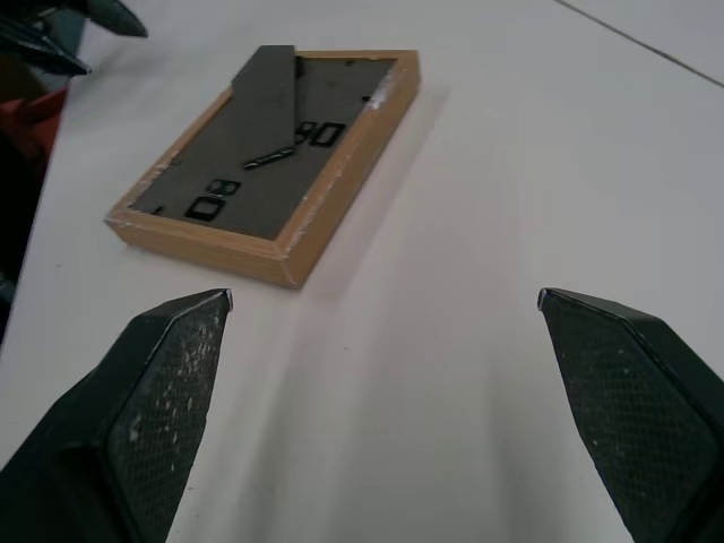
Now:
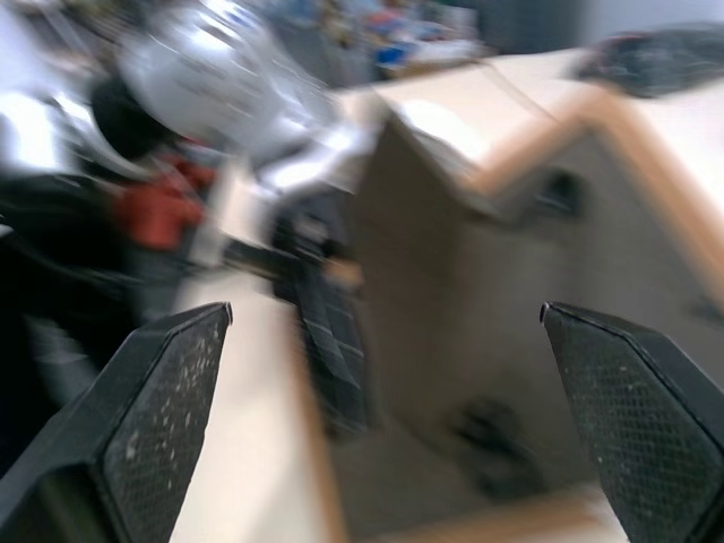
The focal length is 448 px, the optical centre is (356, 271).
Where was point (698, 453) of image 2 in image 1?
on the gripper
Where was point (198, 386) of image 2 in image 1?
on the gripper
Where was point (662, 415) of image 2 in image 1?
on the gripper
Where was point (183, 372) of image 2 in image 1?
on the gripper
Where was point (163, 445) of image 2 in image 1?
on the gripper
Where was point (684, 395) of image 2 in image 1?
on the gripper
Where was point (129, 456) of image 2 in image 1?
on the gripper
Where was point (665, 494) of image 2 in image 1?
on the gripper
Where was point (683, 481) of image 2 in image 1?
on the gripper
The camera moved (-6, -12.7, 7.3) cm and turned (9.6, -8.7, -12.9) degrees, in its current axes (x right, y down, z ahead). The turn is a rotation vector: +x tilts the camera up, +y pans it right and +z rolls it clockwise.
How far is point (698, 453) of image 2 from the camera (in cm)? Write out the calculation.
Match in image 1: it moves with the camera, so can't triangulate
Depth ≈ 5.7 cm
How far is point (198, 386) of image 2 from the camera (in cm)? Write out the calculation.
Match in image 1: it moves with the camera, so can't triangulate
Depth ≈ 8.2 cm
